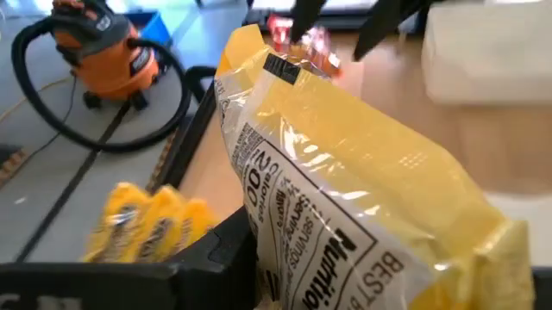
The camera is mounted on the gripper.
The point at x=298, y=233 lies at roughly 6.4 cm from the camera.
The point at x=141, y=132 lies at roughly 173.8 cm from the camera.
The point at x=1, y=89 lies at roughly 212.9 cm from the camera.
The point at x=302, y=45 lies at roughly 44.9 cm from the camera.
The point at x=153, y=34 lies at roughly 213.2 cm from the camera.
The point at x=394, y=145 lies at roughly 6.6 cm from the camera.
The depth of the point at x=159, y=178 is 40.8 cm.
